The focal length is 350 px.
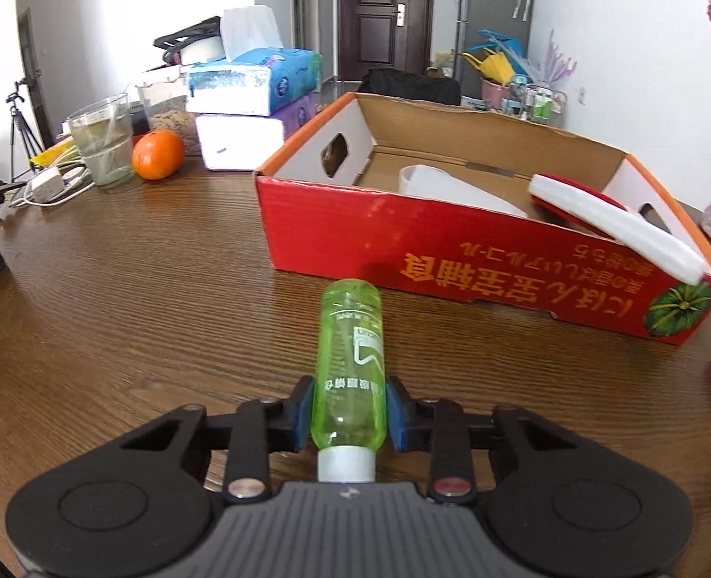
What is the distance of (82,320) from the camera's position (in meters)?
0.197

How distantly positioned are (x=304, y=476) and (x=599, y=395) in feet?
0.552

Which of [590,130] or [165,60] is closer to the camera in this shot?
[165,60]

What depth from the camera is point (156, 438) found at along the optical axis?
0.075m

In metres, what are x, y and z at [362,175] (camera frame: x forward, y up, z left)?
(0.333, 0.111, -0.007)

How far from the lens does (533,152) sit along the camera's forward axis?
331mm

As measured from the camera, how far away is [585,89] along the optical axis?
1.217 meters

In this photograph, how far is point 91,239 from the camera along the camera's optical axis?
0.881 feet

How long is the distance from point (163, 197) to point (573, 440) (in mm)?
378

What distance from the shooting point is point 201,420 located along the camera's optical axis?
8.4 centimetres

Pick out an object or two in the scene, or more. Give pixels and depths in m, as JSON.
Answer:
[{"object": "white cup", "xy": [452, 189], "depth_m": 0.206}, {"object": "red cardboard box", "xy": [471, 262], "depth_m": 0.188}, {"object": "green bottle", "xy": [351, 357], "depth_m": 0.137}]

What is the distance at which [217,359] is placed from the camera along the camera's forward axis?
181mm

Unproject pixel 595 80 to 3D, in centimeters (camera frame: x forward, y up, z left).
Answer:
(111.4, 95.5, -108.8)

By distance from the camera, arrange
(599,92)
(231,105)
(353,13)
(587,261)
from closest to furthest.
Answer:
(587,261)
(231,105)
(599,92)
(353,13)

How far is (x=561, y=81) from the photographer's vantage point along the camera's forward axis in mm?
1474

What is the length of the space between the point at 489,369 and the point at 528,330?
0.142 ft

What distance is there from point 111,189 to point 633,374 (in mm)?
539

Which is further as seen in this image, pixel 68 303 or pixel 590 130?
pixel 590 130
